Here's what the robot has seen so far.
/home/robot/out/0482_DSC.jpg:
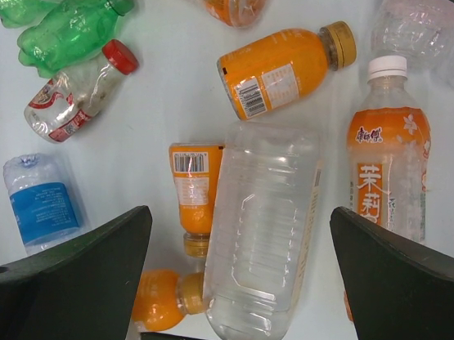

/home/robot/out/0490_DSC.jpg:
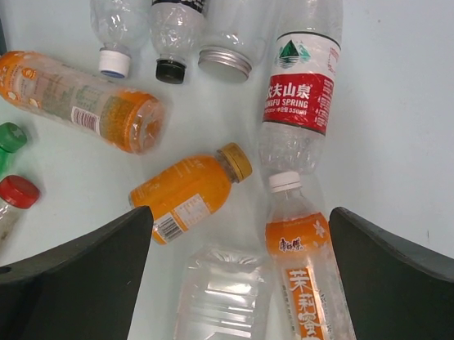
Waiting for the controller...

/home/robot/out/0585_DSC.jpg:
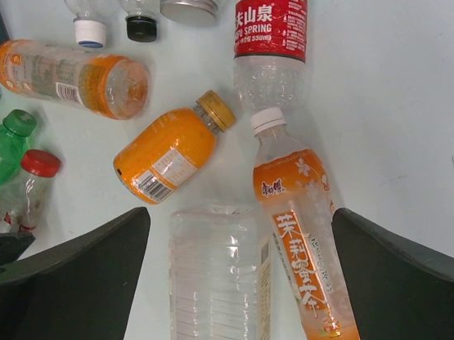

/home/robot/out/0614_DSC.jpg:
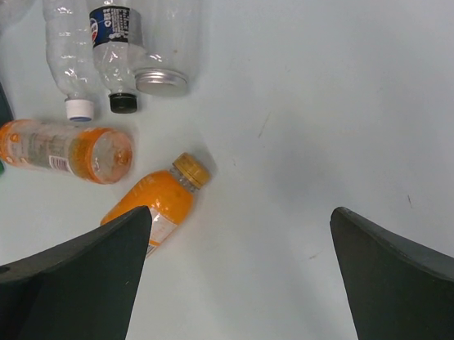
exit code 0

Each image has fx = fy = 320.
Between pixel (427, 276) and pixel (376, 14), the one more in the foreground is pixel (427, 276).
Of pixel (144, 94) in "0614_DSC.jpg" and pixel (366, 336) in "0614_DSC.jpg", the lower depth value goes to pixel (366, 336) in "0614_DSC.jpg".
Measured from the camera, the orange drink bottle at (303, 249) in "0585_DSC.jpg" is 24.7 centimeters away.
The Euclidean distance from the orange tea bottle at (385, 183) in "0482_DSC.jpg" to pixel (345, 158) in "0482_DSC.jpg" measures 7.4 centimeters.
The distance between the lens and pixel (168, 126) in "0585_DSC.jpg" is 28.9 centimeters.
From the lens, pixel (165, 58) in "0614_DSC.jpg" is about 32.9 centimeters away.
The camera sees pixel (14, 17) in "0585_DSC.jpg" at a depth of 43.8 centimeters.
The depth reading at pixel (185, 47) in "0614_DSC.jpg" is 37.7 centimeters.
